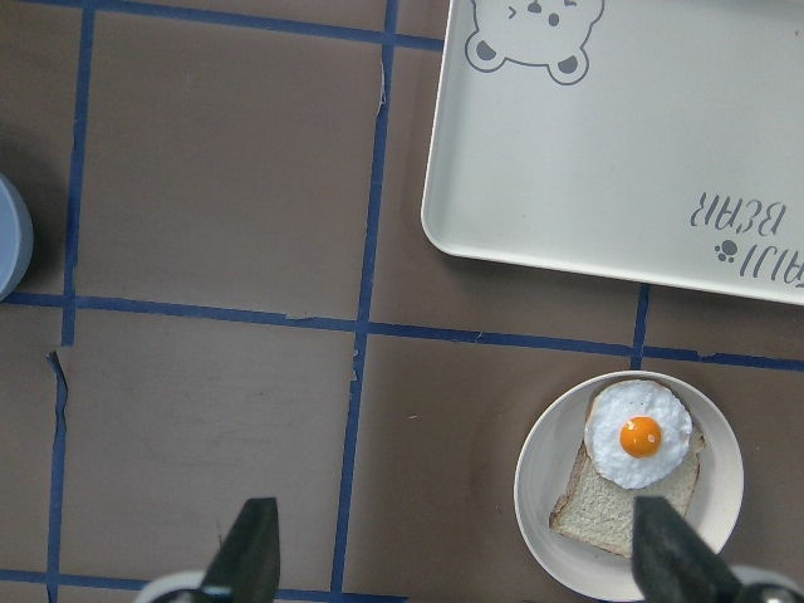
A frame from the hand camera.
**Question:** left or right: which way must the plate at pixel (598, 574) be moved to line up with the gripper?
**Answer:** Left.

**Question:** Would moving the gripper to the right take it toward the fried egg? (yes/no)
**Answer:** Yes.

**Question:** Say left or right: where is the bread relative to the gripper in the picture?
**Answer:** Right.

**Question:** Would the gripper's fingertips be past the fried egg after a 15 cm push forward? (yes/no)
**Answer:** No.

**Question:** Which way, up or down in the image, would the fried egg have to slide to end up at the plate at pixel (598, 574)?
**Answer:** Down.

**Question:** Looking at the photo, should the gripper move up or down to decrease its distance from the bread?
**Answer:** Down.

